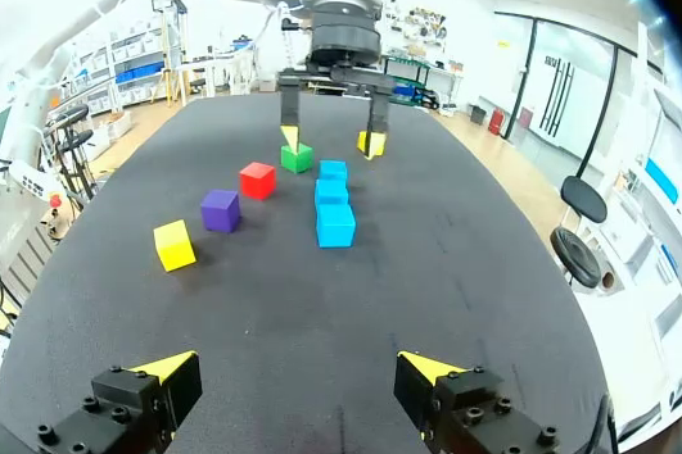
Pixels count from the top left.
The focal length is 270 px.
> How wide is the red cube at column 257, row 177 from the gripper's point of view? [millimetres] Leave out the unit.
40
